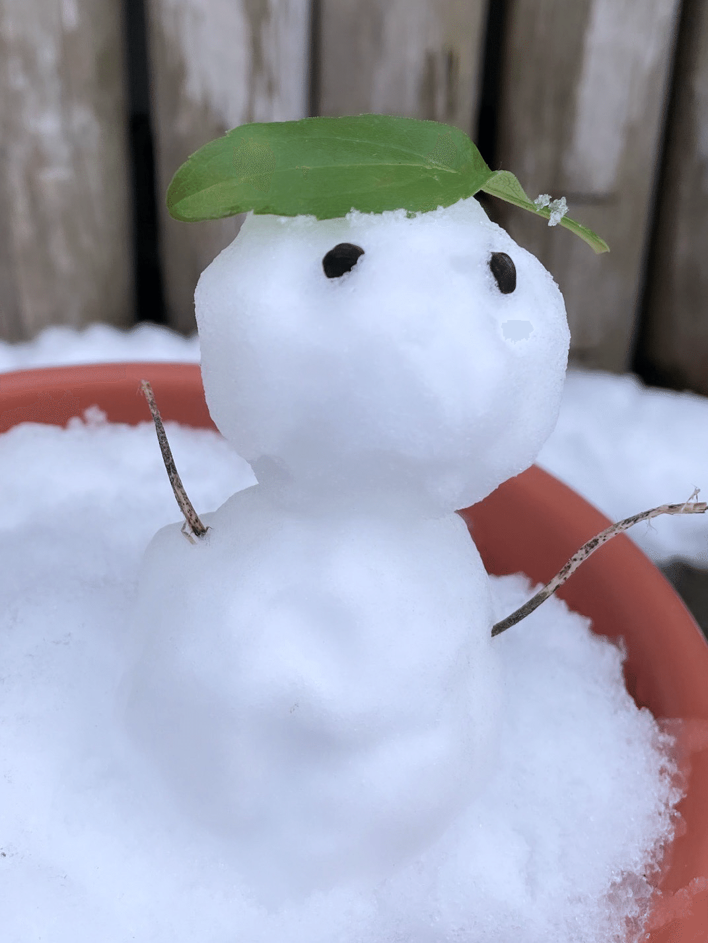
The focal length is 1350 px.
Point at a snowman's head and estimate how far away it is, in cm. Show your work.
Position in the image: (382, 353)
Edge pixels: (201, 333), (564, 373)
Size in pixels = sqrt((564 - 201)^2 + (373 - 333)^2) = 365 px
Real size: about 6.7 cm
Distance = focal length * real size / size in pixels = 1350 * 6.7 / 365 = 24.8 cm
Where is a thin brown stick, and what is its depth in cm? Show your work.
Position in the image: (172, 470)
Edge pixels: (142, 380), (198, 536)
Size in pixels = sqrt((198 - 142)^2 + (536 - 380)^2) = 166 px
Real size: about 3.5 cm
Distance = focal length * real size / size in pixels = 1350 * 3.5 / 166 = 28.5 cm
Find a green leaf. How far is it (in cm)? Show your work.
Position in the image: (341, 171)
Edge pixels: (178, 171), (605, 243)
Size in pixels = sqrt((605 - 178)^2 + (243 - 171)^2) = 433 px
Real size: about 7.9 cm
Distance = focal length * real size / size in pixels = 1350 * 7.9 / 433 = 24.6 cm
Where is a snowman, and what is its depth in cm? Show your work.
Position in the image: (347, 540)
Edge pixels: (276, 899), (408, 210)
Size in pixels = sqrt((408 - 276)^2 + (899 - 210)^2) = 702 px
Real size: about 13.8 cm
Distance = focal length * real size / size in pixels = 1350 * 13.8 / 702 = 26.5 cm
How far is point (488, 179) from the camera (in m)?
0.254
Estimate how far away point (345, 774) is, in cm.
26.7
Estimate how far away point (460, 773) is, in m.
0.279
